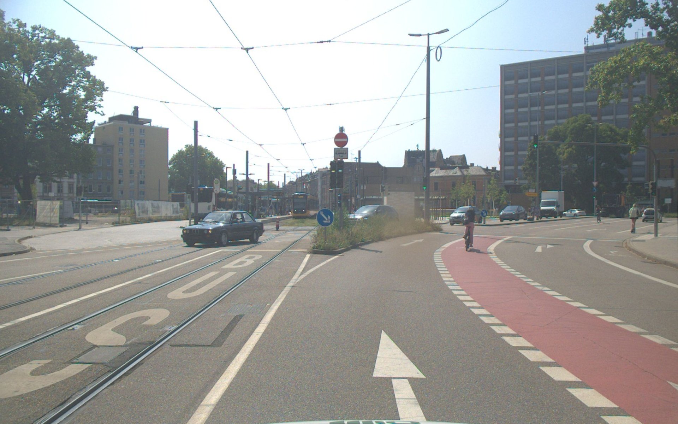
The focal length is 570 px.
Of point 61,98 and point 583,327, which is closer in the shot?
point 583,327

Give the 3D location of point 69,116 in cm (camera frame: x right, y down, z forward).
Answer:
(-3216, -1028, 6660)

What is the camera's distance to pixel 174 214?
6560 centimetres

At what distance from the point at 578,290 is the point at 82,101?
71.0m

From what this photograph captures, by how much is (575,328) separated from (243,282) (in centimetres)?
639

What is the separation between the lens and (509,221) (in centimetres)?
4917

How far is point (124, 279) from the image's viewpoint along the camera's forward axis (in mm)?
11632

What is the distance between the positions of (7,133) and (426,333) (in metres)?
60.5

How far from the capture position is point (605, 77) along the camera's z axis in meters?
29.7

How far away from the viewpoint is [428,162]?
3665 centimetres

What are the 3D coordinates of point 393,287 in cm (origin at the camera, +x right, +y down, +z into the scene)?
(95, 146, 1099)

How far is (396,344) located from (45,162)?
6266cm

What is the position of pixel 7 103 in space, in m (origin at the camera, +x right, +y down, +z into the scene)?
(-33.57, -9.94, 56.80)

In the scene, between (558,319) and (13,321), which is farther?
(558,319)

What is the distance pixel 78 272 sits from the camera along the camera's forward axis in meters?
12.9

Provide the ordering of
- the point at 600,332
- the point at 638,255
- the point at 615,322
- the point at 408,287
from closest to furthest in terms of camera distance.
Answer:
1. the point at 600,332
2. the point at 615,322
3. the point at 408,287
4. the point at 638,255

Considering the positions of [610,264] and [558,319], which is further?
[610,264]

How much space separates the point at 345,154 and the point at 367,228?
4.09 m

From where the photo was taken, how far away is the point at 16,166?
5836 centimetres

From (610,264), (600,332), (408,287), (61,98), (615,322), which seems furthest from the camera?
(61,98)

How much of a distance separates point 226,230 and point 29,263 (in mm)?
8494

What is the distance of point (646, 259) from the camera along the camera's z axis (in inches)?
755

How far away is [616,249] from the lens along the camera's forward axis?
23463 mm
